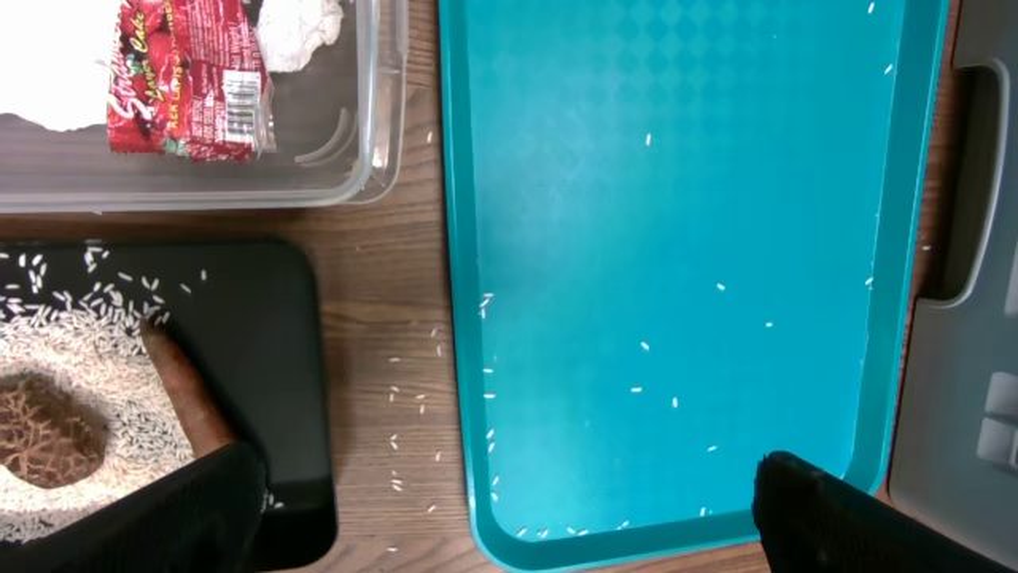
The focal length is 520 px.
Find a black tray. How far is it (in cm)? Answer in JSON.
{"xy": [272, 350], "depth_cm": 29.9}
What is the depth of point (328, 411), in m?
0.314
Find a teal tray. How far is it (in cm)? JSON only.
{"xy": [684, 239], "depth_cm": 32.6}
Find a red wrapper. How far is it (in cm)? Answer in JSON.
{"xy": [175, 80], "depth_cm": 23.6}
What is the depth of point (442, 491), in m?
0.337
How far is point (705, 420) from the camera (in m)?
0.356
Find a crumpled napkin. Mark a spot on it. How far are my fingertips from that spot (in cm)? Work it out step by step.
Where the fingertips would meet: pixel (505, 471), depth ≈ 9.5 cm
Crumpled napkin: pixel (303, 29), depth ≈ 25.1 cm
Forward = object depth − fingertip depth = 25.1 − 9.5 = 15.6 cm
Right of the fingertips ≈ -10.1 cm
Down from the fingertips ≈ -16.0 cm
Straight-line distance = √(forward² + right² + down²) = √(15.6² + (-10.1)² + (-16.0)²) = 24.5 cm
